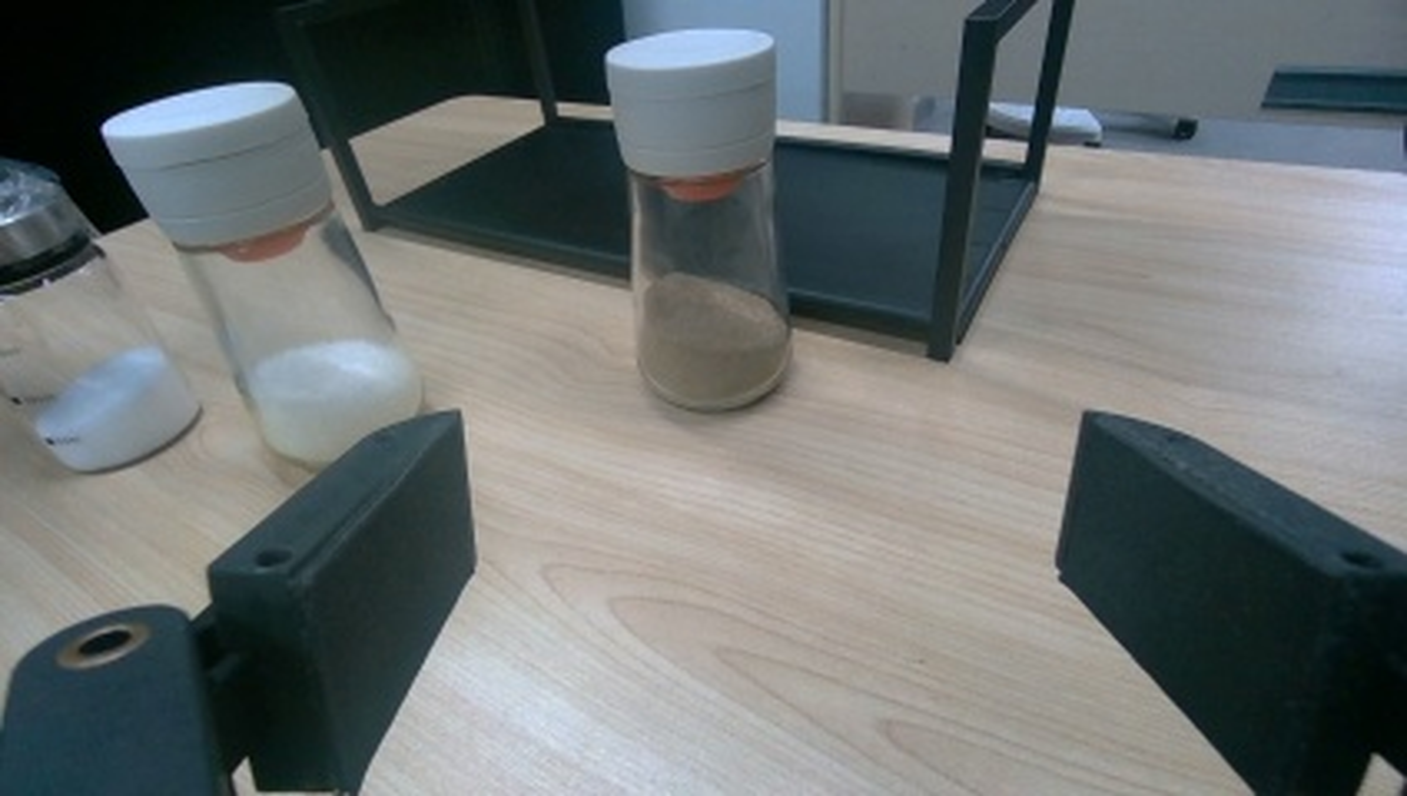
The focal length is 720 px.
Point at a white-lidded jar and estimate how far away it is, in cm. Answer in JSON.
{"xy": [217, 157], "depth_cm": 21.7}
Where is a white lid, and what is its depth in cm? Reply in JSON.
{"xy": [691, 77], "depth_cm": 22.5}
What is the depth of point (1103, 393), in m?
0.299
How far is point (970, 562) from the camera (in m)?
0.238
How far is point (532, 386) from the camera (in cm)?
33.7
